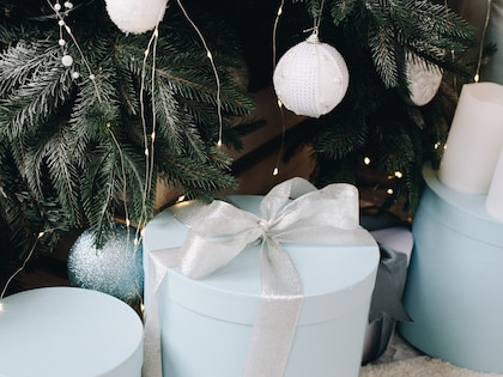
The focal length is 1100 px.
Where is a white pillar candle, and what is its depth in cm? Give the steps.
Location: (478, 135)
Edges: (456, 189), (498, 84)
Apparent size = √((498 − 456)² + (189 − 84)²) = 113 px
Real size ≈ 14.0 cm
Distance = focal length × real size ÷ apparent size = 1100 × 14.0 ÷ 113 = 136.3 cm
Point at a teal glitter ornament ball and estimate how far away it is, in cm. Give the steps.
Location: (109, 265)
Edges: (71, 248), (143, 279)
Apparent size = √((143 − 71)² + (279 − 248)²) = 78 px
Real size ≈ 9.0 cm
Distance = focal length × real size ÷ apparent size = 1100 × 9.0 ÷ 78 = 126.9 cm
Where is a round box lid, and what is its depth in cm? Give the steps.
Location: (242, 274)
Edges: (144, 262), (374, 284)
Apparent size = √((374 − 144)² + (284 − 262)²) = 231 px
Real size ≈ 24.2 cm
Distance = focal length × real size ÷ apparent size = 1100 × 24.2 ÷ 231 = 115.2 cm
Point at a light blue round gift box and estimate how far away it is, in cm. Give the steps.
Location: (228, 332)
Edges: (163, 339), (362, 344)
Apparent size = √((362 − 163)² + (344 − 339)²) = 199 px
Real size ≈ 21.1 cm
Distance = focal length × real size ÷ apparent size = 1100 × 21.1 ÷ 199 = 116.6 cm
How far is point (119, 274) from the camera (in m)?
1.27
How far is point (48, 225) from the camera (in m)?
1.26
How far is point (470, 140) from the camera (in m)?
1.37
